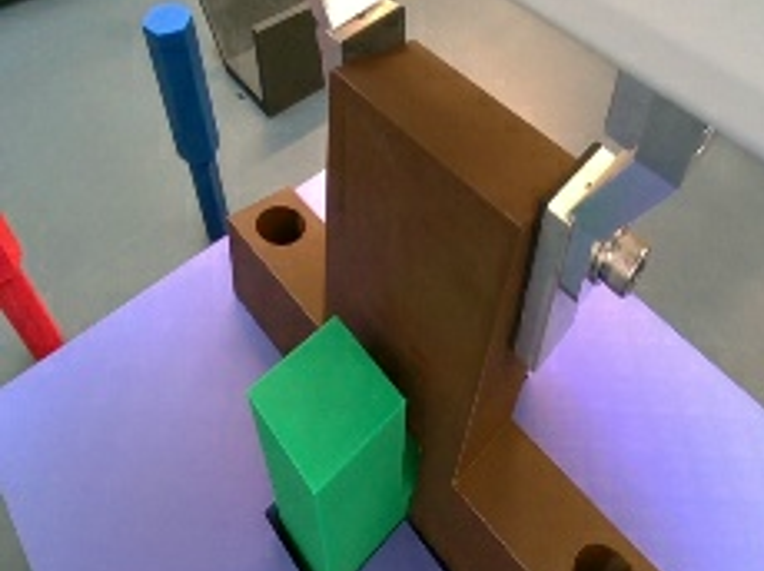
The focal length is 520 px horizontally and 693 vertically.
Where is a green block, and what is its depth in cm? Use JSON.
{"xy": [333, 439], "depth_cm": 13.0}
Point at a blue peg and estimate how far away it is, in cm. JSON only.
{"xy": [181, 104], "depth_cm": 25.3}
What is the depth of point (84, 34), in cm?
41.1
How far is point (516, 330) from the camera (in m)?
0.135
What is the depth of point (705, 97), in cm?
6.3
